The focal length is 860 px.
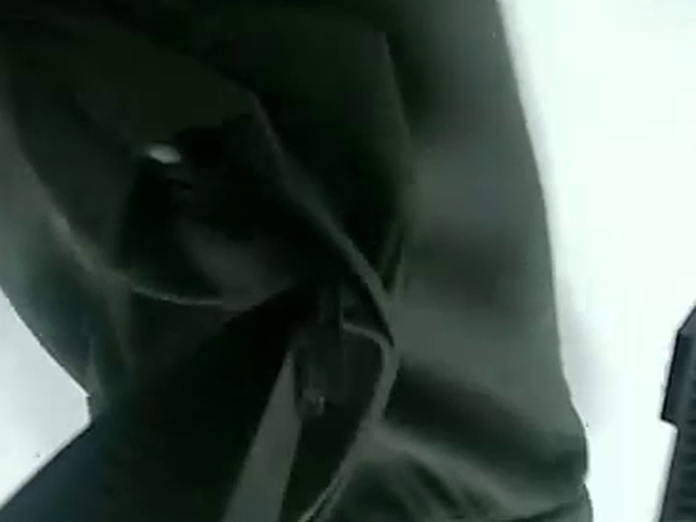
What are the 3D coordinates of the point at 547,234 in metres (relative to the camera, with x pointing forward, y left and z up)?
(0.180, -0.042, 0.006)

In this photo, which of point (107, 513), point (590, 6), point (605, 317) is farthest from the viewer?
point (605, 317)

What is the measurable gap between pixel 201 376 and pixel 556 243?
98 millimetres

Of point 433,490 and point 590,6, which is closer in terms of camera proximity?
point 590,6

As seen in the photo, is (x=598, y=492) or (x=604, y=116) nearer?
(x=604, y=116)

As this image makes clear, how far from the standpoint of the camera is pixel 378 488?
0.204 metres

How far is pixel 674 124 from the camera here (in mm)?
170

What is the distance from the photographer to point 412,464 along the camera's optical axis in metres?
0.201

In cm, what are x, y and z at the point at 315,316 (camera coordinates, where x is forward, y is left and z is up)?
(12.7, 0.5, -0.8)

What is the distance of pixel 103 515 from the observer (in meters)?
0.085

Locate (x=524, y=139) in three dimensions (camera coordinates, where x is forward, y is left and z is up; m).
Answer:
(0.169, -0.035, 0.024)

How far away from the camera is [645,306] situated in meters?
0.191

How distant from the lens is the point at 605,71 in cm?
16.4

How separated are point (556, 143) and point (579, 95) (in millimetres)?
11

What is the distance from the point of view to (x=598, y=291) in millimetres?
189

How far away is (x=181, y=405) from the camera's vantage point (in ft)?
0.339

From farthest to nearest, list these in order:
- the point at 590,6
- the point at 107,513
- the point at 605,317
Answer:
the point at 605,317
the point at 590,6
the point at 107,513

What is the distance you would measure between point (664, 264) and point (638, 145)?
0.097 feet

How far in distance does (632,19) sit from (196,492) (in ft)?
0.393

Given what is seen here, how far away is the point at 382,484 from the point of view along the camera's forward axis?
0.204 m

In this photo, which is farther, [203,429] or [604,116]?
[604,116]

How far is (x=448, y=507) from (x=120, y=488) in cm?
13.3

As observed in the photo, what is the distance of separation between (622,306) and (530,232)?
1.23 inches
